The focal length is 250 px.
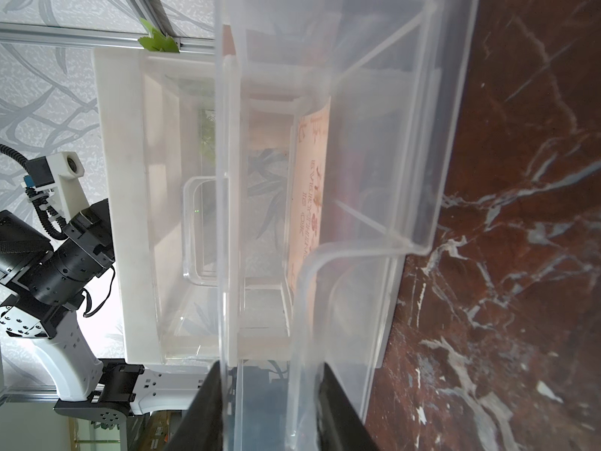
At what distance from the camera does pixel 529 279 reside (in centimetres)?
12.7

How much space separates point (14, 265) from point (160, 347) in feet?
0.822

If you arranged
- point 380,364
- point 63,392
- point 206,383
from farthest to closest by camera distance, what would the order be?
point 63,392 → point 380,364 → point 206,383

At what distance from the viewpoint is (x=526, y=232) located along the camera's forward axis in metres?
0.129

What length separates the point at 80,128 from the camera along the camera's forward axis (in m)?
0.672

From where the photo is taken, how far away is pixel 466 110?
0.163 metres

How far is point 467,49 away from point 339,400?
19.0 cm

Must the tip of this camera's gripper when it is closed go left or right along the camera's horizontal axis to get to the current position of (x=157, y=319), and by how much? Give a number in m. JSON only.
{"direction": "left", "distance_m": 0.108}

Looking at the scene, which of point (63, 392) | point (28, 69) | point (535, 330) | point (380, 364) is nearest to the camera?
point (535, 330)

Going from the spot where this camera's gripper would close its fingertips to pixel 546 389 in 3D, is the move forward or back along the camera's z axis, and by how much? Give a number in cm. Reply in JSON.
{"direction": "forward", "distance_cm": 2.5}

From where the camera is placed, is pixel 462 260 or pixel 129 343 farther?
pixel 129 343

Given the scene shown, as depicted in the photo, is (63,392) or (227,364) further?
(63,392)

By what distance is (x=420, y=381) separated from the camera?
193 millimetres

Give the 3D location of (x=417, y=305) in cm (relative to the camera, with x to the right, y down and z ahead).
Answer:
(8.4, 5.5, 20.0)

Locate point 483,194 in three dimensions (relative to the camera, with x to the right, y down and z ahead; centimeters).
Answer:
(9.7, -1.6, 15.1)

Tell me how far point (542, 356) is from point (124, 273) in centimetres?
24.6

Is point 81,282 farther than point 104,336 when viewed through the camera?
No

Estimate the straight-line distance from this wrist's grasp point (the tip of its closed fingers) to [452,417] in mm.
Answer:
135

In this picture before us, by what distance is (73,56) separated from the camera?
642 mm

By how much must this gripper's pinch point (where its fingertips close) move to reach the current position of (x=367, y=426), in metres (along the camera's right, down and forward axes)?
(0.078, 0.139, 0.173)

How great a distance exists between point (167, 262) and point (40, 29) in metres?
0.876

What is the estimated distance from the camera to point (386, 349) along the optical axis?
0.239m

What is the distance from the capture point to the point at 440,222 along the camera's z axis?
181mm

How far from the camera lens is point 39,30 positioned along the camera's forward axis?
600 millimetres

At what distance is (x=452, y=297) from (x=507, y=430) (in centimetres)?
6.1

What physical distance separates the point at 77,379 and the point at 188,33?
2.533 feet

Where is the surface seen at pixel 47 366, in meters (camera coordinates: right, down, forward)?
(-0.399, 0.208, 0.350)
